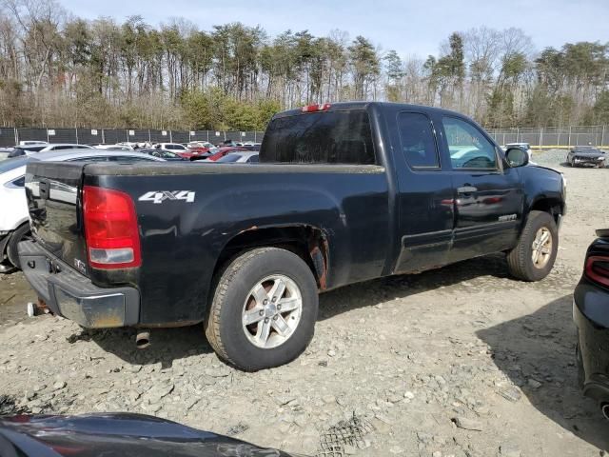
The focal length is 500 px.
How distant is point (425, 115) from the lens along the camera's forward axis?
467cm

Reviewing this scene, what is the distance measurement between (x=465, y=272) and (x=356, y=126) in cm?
293

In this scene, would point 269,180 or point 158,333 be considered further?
point 158,333

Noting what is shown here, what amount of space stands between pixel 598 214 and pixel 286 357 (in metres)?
10.4

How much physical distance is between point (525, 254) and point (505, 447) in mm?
3332

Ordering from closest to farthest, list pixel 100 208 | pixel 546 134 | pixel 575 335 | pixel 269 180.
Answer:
1. pixel 100 208
2. pixel 269 180
3. pixel 575 335
4. pixel 546 134

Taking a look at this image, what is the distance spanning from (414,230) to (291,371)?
161 cm

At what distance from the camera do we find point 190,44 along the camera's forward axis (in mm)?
75250

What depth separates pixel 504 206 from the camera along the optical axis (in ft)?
17.1

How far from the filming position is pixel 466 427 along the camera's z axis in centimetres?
294

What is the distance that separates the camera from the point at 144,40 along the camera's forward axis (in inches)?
2849

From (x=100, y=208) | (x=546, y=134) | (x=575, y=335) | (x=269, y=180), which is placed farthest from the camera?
(x=546, y=134)

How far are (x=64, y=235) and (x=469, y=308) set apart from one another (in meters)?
3.70

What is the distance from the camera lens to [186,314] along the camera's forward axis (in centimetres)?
320

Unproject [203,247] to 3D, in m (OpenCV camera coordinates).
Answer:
(-0.63, 0.12, 3.13)

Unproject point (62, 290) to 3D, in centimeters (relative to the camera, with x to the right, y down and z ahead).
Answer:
(-148, 38, 305)

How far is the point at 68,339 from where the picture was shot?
4.19 metres

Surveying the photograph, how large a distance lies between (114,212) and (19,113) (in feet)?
181

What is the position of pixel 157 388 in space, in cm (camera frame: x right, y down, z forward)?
(-100, 109, 339)

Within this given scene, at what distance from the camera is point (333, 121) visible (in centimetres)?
460

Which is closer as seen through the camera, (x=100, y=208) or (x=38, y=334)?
(x=100, y=208)

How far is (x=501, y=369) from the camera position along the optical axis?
3635 mm

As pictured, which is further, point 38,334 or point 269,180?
point 38,334
